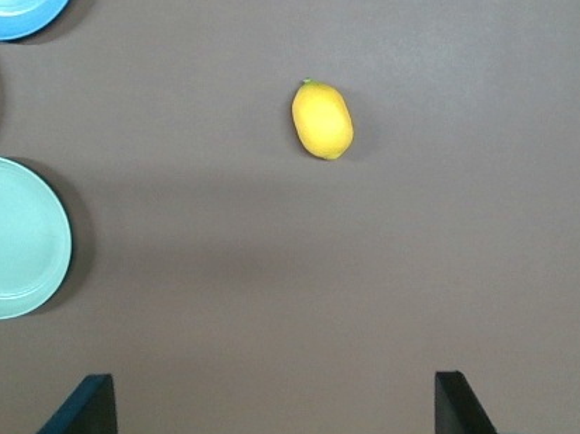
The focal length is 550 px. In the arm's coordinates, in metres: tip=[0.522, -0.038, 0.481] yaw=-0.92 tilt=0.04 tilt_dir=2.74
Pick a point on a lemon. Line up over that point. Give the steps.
Lemon: pixel (323, 122)
Where the gripper would land: (311, 177)
Offset right in the image ≈ 0.014 m
Offset up in the image ≈ 0.066 m
Image right, in the arm's axes = (cos(yaw), sin(yaw)) = (cos(-0.92), sin(-0.92)) = (0.606, -0.796)
Image up, in the arm's axes = (-sin(yaw), cos(yaw)) = (0.796, 0.606)
Move = offset right · image right + offset up · image up = 0.014 · (0.606, -0.796) + 0.066 · (0.796, 0.606) = (0.061, 0.029) m
Target = tip + move = (0.522, -0.038) + (0.061, 0.029) = (0.583, -0.009) m
Length of the move = √(0.061² + 0.029²) = 0.068 m
Lined up before the move (within 0.02 m)? 0.068 ≥ 0.02, so no
